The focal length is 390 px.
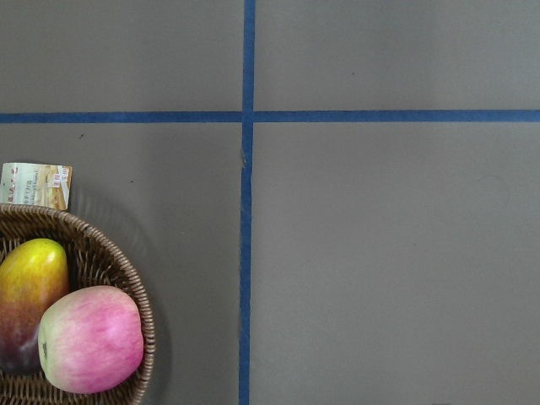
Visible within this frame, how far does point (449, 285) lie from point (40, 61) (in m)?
0.431

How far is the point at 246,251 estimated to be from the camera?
36.1cm

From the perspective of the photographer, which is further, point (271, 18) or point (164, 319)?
point (164, 319)

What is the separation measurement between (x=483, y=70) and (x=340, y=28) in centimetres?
12.7

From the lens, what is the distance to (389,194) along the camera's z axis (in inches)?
13.58

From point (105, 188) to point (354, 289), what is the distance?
252 mm

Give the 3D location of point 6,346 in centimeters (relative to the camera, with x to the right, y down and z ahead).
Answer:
(-21.8, 11.9, 31.9)

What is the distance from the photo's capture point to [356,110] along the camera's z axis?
1.125 ft

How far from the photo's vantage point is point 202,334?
0.370m

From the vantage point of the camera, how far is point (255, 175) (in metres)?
0.356

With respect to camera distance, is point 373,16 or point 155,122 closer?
point 373,16

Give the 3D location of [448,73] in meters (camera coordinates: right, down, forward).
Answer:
(0.151, -0.109, 0.333)

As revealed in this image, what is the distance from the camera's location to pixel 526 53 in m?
0.325

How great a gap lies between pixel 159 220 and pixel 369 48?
24.5 centimetres

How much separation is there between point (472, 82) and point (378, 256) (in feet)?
0.554

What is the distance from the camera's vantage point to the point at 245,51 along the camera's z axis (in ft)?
1.148

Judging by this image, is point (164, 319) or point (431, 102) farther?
point (164, 319)

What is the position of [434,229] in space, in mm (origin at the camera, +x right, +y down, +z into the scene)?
(144, 25, 343)

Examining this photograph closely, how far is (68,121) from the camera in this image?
371 millimetres

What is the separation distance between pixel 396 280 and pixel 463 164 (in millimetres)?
117

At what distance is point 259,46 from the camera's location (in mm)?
348
